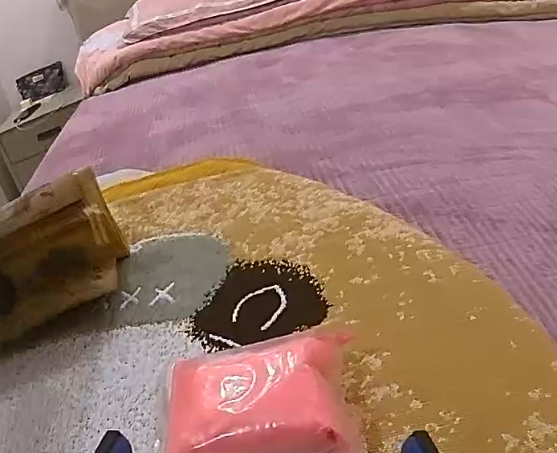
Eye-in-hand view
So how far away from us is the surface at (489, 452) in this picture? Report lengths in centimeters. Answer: About 13 cm
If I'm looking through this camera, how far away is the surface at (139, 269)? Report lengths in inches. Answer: About 10 in
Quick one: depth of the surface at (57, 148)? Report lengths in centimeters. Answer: About 112 cm
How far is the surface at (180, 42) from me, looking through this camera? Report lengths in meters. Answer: About 1.42 m
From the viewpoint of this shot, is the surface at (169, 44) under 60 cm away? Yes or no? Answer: No
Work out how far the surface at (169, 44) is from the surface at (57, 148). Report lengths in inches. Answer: About 20 in
